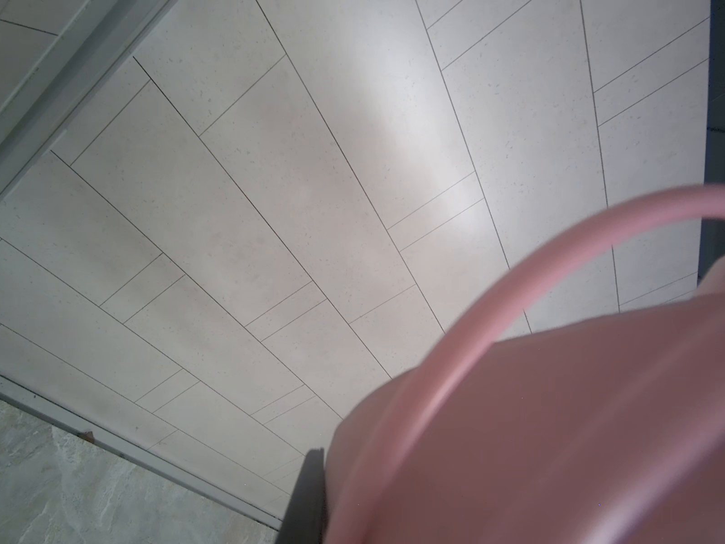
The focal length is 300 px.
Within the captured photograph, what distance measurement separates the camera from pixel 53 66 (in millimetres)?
242

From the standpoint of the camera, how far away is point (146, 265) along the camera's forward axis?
1.198 feet

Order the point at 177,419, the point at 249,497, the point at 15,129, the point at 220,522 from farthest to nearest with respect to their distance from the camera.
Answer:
the point at 249,497
the point at 220,522
the point at 177,419
the point at 15,129

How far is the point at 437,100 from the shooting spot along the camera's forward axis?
35.1 centimetres

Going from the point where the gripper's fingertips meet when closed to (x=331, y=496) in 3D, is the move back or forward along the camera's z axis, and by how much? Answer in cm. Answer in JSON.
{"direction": "back", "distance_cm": 2.0}

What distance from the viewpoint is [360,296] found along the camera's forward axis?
0.457 meters

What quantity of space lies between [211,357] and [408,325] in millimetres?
323

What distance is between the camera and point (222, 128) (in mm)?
316

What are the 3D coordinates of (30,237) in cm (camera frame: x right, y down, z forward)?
(-39.9, -4.0, 31.8)

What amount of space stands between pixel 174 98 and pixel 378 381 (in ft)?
1.610

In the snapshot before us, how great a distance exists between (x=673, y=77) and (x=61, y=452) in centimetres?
91.3

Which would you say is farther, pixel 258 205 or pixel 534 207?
pixel 534 207

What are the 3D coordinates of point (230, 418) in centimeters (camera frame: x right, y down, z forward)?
(-25.1, 26.1, 53.6)

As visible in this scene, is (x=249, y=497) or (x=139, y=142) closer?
(x=139, y=142)

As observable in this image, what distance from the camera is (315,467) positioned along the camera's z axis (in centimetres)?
7.9

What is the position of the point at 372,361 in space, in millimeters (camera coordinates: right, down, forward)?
(13, 149, 528)

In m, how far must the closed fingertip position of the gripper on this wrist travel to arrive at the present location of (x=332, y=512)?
0.032

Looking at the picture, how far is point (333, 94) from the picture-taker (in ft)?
1.070

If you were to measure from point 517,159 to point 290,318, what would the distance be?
1.166 feet

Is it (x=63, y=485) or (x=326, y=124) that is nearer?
(x=326, y=124)

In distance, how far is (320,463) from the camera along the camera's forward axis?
81mm

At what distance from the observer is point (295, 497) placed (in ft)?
0.234

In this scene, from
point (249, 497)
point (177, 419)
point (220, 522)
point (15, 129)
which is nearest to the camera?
point (15, 129)

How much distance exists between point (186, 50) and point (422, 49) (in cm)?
22.9

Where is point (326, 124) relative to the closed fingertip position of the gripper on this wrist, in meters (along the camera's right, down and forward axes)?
(-0.029, -0.205, 0.248)

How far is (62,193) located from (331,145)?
0.307m

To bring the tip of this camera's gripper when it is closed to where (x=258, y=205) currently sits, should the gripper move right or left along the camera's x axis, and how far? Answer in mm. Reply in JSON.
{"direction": "left", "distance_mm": 115}
